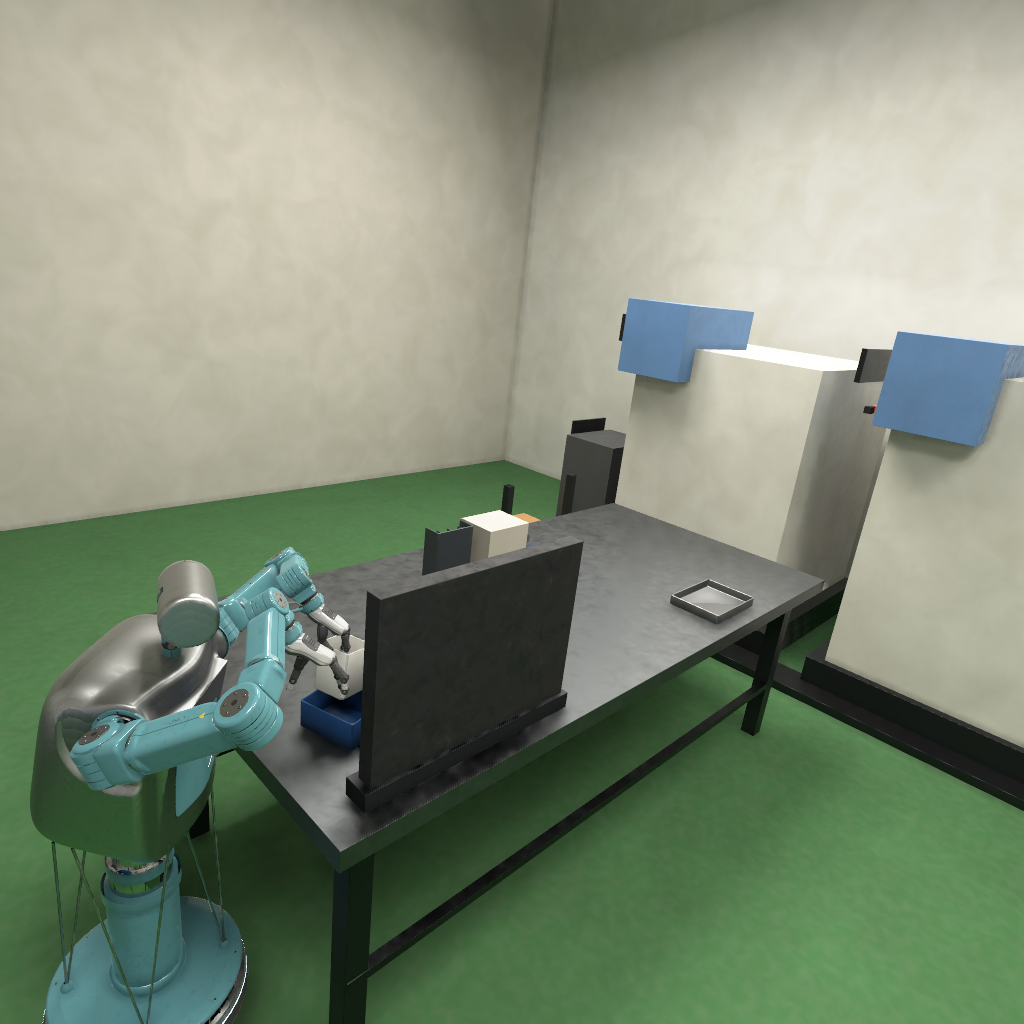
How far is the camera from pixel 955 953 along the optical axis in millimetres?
2406

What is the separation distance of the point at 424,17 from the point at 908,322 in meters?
4.64

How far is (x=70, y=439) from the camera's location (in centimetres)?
494.5

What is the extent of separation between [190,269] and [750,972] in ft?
17.79

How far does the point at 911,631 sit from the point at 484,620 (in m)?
2.85

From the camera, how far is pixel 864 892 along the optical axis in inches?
103.04

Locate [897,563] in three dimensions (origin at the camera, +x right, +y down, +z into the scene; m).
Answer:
(1.979, 0.264, 3.560)

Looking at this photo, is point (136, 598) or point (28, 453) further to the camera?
point (28, 453)

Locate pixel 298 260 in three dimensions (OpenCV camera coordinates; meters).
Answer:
(-1.761, -2.074, 5.721)

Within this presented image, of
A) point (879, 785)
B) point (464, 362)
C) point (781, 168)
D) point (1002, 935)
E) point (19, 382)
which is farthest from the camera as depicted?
point (464, 362)

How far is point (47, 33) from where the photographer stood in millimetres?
4203

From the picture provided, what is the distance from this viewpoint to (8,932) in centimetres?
211.1

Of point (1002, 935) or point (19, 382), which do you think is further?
point (19, 382)

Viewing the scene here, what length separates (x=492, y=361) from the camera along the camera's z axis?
7588 millimetres

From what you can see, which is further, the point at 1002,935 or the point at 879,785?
the point at 879,785

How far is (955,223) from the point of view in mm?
4721

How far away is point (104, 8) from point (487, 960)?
5.64 metres

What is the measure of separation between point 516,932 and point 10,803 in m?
1.93

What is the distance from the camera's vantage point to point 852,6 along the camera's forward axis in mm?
4955

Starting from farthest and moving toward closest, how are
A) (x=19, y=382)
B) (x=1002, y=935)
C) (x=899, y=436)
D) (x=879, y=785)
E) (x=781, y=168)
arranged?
(x=781, y=168) > (x=19, y=382) > (x=899, y=436) > (x=879, y=785) > (x=1002, y=935)

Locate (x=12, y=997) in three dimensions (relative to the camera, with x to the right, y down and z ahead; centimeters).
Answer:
(-139.4, 135.5, 193.5)

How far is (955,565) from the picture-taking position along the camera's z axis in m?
3.38

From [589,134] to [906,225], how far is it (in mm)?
3136
